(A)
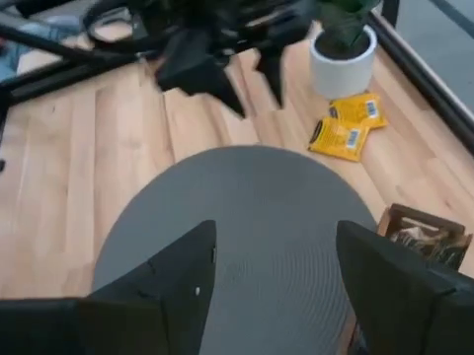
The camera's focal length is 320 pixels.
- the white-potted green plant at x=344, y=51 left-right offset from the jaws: 4.9 in right
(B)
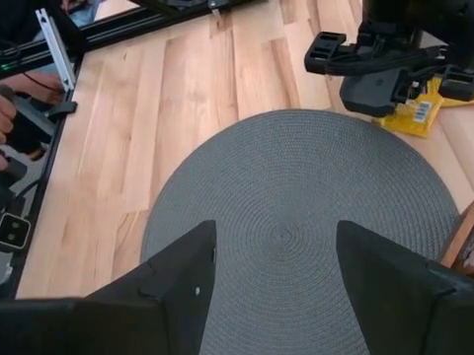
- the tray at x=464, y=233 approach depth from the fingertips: 5.9 in
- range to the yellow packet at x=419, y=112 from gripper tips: 14.2 in
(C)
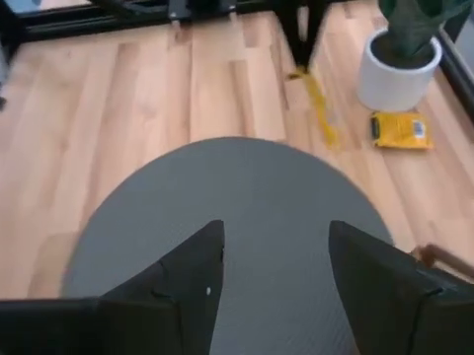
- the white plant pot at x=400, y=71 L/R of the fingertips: right
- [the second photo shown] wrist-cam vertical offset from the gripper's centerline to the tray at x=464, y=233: 3.4 in down
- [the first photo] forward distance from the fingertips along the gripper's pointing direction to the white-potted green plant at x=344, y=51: 15.6 in
